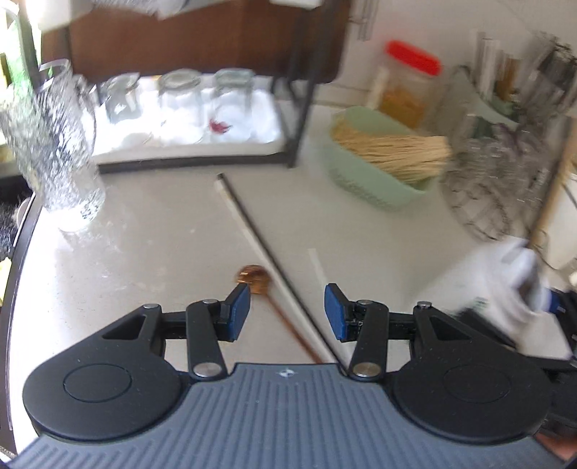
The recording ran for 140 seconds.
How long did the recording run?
140 seconds
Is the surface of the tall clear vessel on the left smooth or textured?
It is textured, with a bumpy, faceted look.
Please report the distance between the lens and point (477, 206).
14.6 inches.
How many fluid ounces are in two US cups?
16 fluid ounces
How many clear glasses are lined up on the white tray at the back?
There are three glasses on the tray.
From where the camera stands, is point (269, 101) or point (195, 260) closer?
Point (195, 260).
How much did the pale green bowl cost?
The photo can't show what the bowl cost, so I can't tell.
